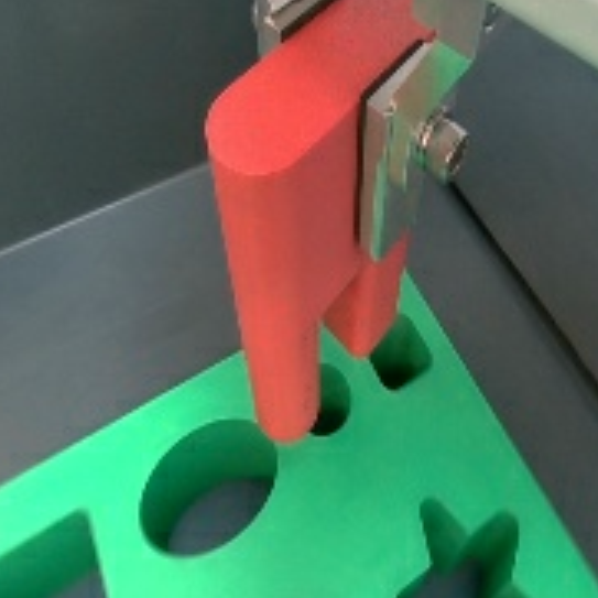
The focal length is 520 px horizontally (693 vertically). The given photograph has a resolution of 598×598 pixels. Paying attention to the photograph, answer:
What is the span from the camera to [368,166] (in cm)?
12.0

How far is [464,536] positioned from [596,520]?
3.77 inches

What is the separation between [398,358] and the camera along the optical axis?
0.261 meters

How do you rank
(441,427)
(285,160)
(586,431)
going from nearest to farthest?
(285,160), (441,427), (586,431)

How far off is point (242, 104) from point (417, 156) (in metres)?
0.040

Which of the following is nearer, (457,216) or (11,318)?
(11,318)

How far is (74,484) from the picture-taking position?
0.675ft

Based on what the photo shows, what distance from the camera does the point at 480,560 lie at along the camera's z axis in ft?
0.764

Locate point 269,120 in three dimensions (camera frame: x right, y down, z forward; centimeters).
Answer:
(-0.6, -2.9, 11.2)

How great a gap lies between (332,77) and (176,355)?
0.198m

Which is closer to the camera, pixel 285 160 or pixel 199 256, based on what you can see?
pixel 285 160

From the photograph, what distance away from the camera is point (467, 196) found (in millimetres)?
338

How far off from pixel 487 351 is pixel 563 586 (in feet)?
0.392

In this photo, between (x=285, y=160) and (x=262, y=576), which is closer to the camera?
(x=285, y=160)

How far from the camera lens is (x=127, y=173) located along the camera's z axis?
0.338m

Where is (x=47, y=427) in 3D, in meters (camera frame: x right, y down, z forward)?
(-0.129, 0.050, 0.270)

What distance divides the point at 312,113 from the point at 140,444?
143 mm

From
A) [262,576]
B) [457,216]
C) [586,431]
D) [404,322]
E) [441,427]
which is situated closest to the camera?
[262,576]

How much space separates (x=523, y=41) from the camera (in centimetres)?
31.4

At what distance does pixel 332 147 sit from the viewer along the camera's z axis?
113 mm

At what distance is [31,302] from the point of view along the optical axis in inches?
12.03

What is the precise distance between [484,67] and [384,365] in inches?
6.81

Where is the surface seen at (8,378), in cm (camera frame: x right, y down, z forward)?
(-15.7, 3.2, 28.3)
